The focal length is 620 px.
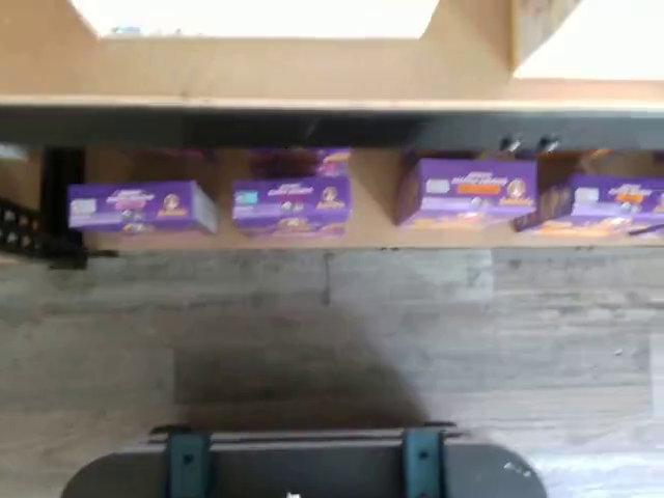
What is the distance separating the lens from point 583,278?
1017 mm

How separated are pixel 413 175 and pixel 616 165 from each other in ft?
1.206

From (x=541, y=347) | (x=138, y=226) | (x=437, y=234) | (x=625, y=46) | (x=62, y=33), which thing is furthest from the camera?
(x=541, y=347)

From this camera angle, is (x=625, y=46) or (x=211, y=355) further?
(x=211, y=355)

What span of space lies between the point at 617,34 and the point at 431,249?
0.774m

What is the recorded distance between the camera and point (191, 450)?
2.041ft

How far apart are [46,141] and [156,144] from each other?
0.056 metres

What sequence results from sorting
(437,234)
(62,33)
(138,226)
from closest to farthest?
(62,33) → (138,226) → (437,234)

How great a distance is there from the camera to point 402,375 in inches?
39.19

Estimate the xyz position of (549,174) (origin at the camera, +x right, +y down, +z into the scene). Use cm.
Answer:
(29.8, -12.2, 89.6)

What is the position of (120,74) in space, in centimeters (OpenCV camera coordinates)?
(-9.6, -8.2, 27.6)

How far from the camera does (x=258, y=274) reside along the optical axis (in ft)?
3.283

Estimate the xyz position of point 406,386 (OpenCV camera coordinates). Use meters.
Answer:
(0.104, 0.200, 0.994)

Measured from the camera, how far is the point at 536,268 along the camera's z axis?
101.5 centimetres

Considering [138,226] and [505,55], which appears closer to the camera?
[505,55]

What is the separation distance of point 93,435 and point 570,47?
3.054 feet

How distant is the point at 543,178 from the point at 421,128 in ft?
2.063

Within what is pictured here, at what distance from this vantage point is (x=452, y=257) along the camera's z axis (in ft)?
3.321

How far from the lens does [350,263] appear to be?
1007 mm

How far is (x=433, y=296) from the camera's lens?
3.303 feet

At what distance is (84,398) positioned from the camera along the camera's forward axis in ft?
3.199

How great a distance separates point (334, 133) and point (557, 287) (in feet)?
2.578

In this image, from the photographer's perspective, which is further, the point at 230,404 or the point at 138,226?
the point at 230,404
